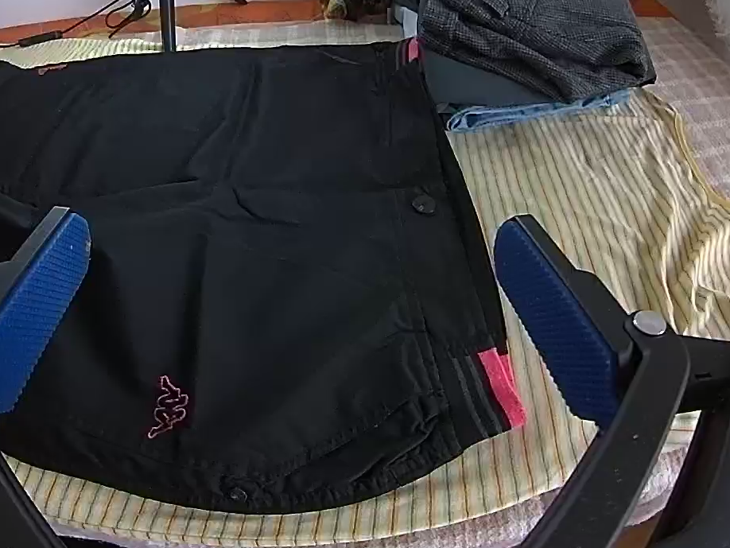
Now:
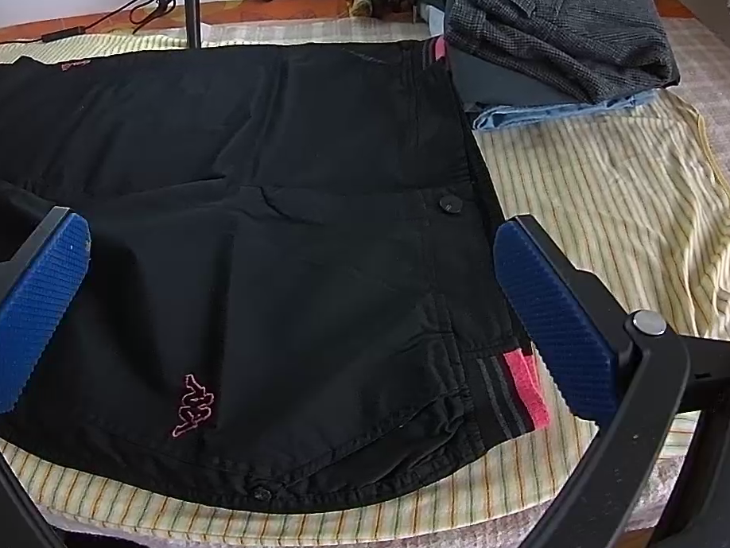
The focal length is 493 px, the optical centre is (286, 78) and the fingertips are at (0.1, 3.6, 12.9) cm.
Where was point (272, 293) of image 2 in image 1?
[246, 293]
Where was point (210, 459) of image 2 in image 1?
[186, 460]
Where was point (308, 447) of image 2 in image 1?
[284, 447]
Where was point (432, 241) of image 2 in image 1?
[407, 240]
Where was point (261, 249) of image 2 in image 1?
[236, 249]
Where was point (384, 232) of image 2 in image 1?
[359, 232]
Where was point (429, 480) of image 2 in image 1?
[406, 480]
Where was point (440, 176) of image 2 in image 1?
[414, 176]
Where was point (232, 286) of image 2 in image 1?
[206, 287]
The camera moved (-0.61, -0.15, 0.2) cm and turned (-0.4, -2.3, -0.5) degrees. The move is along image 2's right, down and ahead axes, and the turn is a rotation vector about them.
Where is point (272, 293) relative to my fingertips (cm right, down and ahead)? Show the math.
Same point in image 1: (246, 293)
Lens distortion: too large to triangulate
Depth ≈ 29.1 cm
Right of the camera ≈ -0.9 cm
Down from the camera ≈ 13.6 cm
From the fingertips = (right, down, depth) − fingertips = (-0.9, 13.6, 29.1) − (0.1, 3.6, 12.9) = (-1.0, 10.0, 16.2) cm
Between the fingers? no
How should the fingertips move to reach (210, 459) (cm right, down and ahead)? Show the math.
Same point in image 1: (186, 460)
Lens distortion: too large to triangulate
Depth ≈ 19.8 cm
Right of the camera ≈ -4.0 cm
Down from the camera ≈ 19.9 cm
From the fingertips = (right, down, depth) − fingertips = (-4.0, 19.9, 19.8) − (0.1, 3.6, 12.9) = (-4.1, 16.3, 6.9) cm
Between the fingers? no
